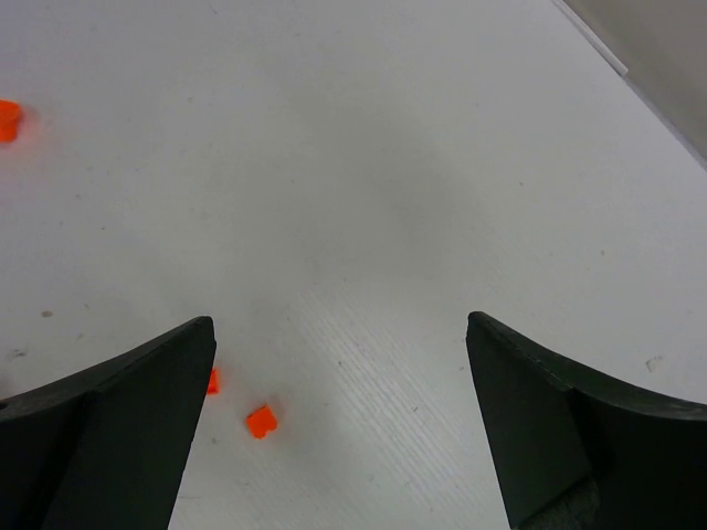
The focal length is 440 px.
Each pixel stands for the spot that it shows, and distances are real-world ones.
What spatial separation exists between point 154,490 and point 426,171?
28.7 cm

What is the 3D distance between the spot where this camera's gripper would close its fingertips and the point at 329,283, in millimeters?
155

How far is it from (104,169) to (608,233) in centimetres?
38.6

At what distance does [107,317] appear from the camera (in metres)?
0.272

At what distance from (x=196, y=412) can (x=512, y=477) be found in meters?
0.090

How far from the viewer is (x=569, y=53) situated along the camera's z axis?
1.301ft

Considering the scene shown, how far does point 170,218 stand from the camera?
11.58 inches

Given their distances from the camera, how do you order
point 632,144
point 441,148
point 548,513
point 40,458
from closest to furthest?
point 40,458, point 548,513, point 441,148, point 632,144

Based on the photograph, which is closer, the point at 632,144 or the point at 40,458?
the point at 40,458

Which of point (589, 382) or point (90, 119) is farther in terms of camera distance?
point (90, 119)

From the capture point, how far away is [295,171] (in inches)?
12.55

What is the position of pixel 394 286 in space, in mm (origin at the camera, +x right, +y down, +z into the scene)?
(28, 13, 312)

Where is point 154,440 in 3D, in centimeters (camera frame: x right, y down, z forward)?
(-4.8, 4.1, 10.3)

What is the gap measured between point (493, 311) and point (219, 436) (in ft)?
0.676

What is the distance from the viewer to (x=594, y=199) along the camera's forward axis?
0.363 m

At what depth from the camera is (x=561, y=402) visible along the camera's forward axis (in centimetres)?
8.1

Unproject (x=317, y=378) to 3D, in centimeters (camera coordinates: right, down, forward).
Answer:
(-2.5, 7.2, 28.7)

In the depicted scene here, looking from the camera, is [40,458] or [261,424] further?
[261,424]

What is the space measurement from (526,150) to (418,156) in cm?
9.6

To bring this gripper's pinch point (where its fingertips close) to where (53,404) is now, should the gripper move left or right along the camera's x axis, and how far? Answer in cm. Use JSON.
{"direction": "left", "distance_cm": 4.8}

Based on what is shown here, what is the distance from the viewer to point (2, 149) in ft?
0.932

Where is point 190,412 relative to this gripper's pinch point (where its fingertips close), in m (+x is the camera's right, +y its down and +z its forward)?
(-0.043, 0.023, -0.023)

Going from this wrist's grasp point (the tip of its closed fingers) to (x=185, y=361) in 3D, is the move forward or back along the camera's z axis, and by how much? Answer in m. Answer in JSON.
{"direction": "back", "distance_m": 0.027}

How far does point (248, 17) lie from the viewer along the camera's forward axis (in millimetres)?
342

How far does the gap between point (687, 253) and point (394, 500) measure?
317 millimetres

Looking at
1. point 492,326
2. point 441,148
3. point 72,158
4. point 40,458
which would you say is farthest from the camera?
point 441,148

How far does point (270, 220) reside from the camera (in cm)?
30.6
